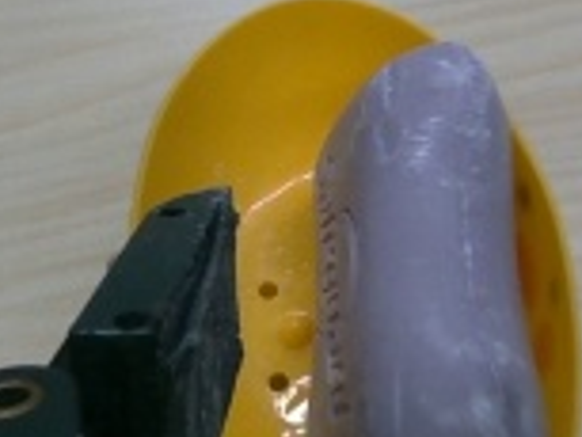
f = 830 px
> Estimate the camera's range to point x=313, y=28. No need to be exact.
~18 cm
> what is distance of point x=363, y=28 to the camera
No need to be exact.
~18 cm
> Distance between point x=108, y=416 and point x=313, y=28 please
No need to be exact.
~13 cm
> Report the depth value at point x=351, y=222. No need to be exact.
~14 cm
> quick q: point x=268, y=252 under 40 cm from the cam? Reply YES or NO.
YES
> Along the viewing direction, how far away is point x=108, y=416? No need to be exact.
~7 cm
